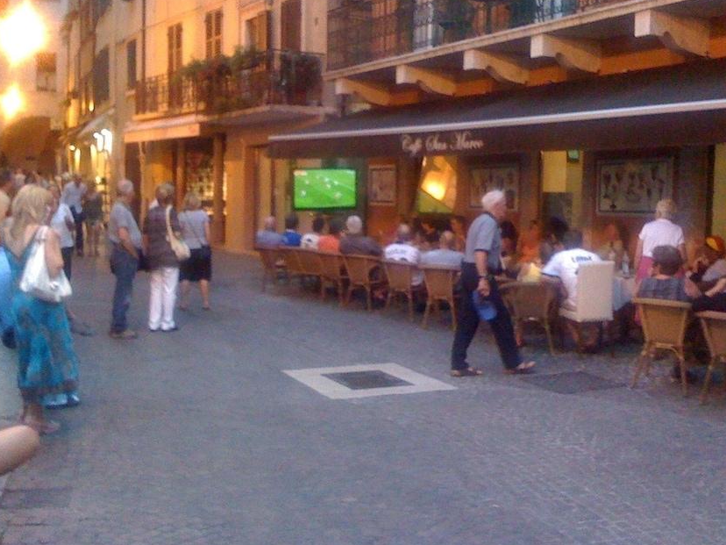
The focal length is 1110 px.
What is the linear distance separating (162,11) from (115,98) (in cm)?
501

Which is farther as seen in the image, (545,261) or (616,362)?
(545,261)

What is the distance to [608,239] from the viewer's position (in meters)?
13.6

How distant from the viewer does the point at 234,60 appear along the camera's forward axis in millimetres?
23106

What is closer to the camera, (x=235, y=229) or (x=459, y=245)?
(x=459, y=245)

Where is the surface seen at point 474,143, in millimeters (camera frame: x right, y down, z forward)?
(1292, -1490, 12842)

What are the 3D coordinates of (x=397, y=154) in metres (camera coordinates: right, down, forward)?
(0.45, -1.53, 14.39)

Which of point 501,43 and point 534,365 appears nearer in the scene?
point 534,365

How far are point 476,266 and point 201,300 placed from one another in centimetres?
695

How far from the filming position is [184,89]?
26.9 m

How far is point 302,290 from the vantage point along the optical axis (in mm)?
17207

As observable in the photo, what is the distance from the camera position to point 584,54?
1436cm

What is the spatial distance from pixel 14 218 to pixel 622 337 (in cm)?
679

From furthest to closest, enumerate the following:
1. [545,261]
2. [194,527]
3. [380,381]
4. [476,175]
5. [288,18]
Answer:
[288,18], [476,175], [545,261], [380,381], [194,527]

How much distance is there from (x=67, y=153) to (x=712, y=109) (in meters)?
38.8

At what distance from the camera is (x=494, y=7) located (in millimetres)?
15887

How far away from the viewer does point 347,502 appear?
617 centimetres

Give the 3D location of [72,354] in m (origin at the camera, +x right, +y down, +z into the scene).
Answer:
(-2.06, 0.58, 7.94)

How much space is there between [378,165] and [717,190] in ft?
28.0

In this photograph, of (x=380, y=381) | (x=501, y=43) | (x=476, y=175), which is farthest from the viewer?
(x=476, y=175)

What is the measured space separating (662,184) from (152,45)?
20.0 meters

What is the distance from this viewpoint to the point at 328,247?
622 inches

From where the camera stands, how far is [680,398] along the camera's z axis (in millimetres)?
9021
